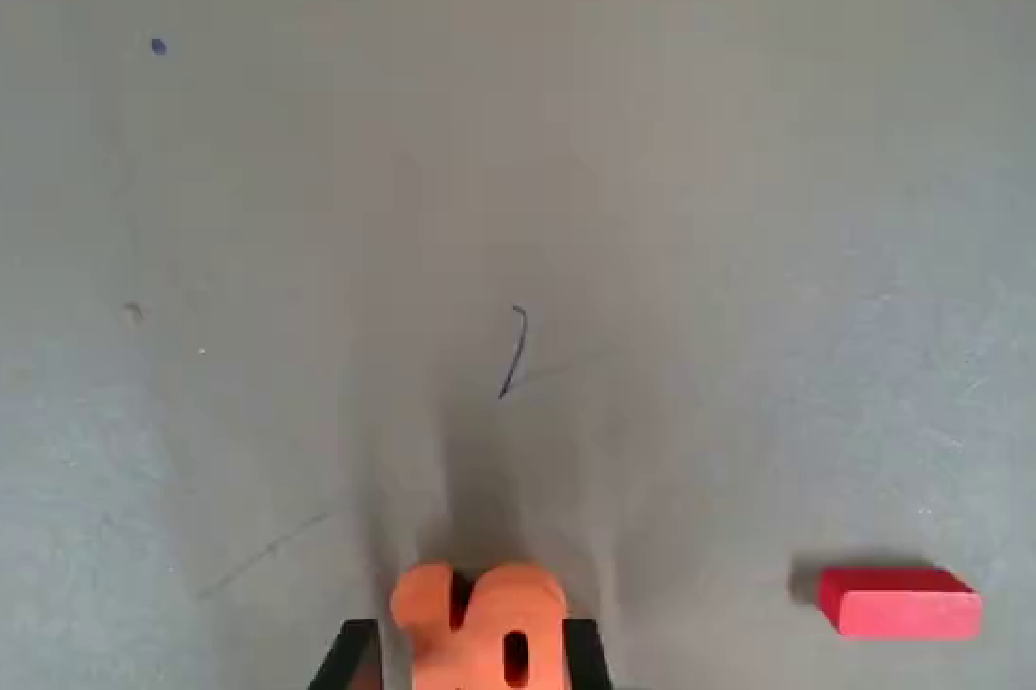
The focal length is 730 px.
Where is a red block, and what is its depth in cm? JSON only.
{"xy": [875, 604], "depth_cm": 16.2}
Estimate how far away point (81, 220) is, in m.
0.159
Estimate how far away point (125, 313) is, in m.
0.163
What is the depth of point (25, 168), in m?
0.157
